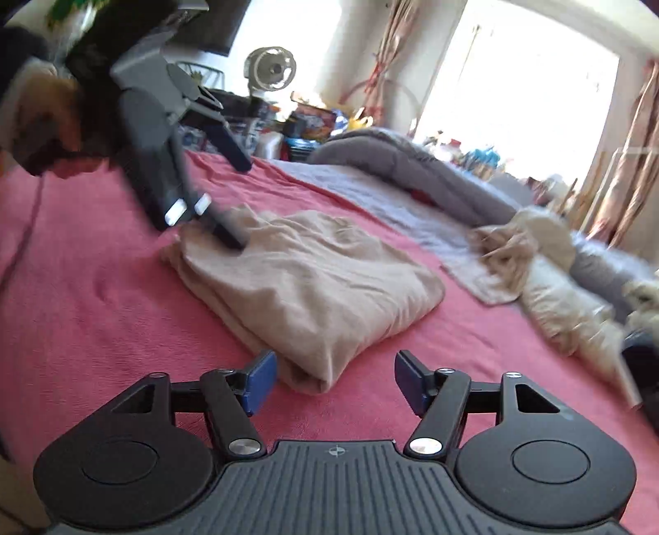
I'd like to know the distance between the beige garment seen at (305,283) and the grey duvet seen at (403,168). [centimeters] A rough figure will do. About 88 cm.
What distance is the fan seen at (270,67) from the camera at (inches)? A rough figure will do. About 49 in.
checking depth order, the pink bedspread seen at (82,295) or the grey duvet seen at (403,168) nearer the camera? The pink bedspread.
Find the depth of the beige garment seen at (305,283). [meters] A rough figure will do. About 0.23 m.
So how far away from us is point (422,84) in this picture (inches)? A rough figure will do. About 80 in.
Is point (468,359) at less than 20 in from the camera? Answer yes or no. Yes.
